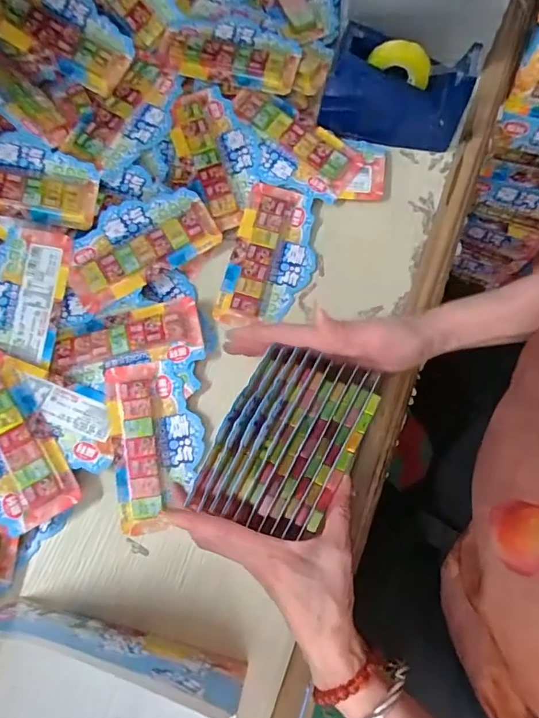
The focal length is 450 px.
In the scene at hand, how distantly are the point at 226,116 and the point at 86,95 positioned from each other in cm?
14.0

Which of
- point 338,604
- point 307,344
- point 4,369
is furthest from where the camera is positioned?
point 4,369

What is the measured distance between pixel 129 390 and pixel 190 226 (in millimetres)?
163

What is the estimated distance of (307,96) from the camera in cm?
47.5

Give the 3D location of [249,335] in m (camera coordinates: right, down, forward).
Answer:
(-0.016, -0.019, 0.358)

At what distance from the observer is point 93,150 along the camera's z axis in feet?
1.436

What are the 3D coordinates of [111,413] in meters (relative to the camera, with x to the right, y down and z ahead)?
(-0.141, 0.049, 0.405)

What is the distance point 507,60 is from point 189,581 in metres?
0.580

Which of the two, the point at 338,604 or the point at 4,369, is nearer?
the point at 338,604

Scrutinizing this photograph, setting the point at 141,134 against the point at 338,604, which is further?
the point at 141,134

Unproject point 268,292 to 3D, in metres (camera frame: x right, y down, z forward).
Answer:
(-0.001, -0.065, 0.437)

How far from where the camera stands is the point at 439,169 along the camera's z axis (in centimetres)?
46.3

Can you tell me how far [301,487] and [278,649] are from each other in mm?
129

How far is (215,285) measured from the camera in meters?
0.443

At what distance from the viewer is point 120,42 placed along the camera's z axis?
0.455 m

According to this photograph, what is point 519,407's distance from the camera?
0.293m

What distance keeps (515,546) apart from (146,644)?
26.5cm

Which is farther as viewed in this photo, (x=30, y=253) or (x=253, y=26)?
(x=253, y=26)

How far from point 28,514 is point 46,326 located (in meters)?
0.164

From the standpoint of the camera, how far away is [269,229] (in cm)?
43.7

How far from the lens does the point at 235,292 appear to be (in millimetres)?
427

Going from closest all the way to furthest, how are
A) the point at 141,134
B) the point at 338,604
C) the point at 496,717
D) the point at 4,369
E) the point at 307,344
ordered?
the point at 496,717 < the point at 338,604 < the point at 307,344 < the point at 4,369 < the point at 141,134

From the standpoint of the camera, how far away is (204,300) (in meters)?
0.441
